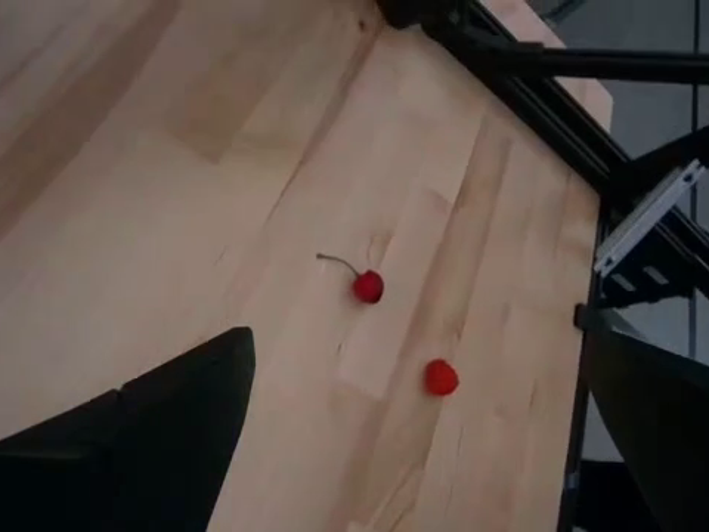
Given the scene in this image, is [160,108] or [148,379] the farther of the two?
[160,108]

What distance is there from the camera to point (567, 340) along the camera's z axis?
46.6 cm

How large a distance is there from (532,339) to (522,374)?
0.04 metres

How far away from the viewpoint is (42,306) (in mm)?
253

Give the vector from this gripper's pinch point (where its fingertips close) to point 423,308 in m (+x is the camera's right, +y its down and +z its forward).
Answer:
(0.040, 0.014, 0.272)

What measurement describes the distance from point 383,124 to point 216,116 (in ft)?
0.47

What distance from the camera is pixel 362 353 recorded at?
34.2cm

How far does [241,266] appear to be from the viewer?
0.31m

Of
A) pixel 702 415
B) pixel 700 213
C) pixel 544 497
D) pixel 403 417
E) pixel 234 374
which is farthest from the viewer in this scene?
pixel 700 213

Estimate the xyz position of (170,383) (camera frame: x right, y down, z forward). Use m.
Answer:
(-0.029, 0.019, 0.077)

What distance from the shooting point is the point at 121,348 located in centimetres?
26.6

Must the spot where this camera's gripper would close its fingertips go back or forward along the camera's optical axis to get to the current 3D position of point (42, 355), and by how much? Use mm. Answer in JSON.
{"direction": "forward", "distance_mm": 138}

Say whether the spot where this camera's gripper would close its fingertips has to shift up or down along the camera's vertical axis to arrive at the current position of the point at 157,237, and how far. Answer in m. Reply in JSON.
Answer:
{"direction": "up", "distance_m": 0.037}

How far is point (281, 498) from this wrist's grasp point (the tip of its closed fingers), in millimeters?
223

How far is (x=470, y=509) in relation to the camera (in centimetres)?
35.3

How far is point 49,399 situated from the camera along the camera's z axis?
24.3cm

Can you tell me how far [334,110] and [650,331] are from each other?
2327 mm

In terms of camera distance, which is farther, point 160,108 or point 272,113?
point 272,113

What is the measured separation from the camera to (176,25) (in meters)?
0.34

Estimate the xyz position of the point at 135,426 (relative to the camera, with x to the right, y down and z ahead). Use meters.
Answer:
(-0.029, 0.021, 0.065)

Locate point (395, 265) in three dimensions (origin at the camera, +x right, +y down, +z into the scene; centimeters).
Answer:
(3.2, -0.1, 37.8)

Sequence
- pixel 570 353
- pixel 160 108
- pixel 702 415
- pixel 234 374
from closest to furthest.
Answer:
pixel 702 415 → pixel 234 374 → pixel 160 108 → pixel 570 353

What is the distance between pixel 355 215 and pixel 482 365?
0.17m

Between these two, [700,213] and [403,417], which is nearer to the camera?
[403,417]

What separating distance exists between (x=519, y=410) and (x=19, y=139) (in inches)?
15.88

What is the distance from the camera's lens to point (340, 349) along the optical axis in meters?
0.33

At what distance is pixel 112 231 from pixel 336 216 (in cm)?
15.0
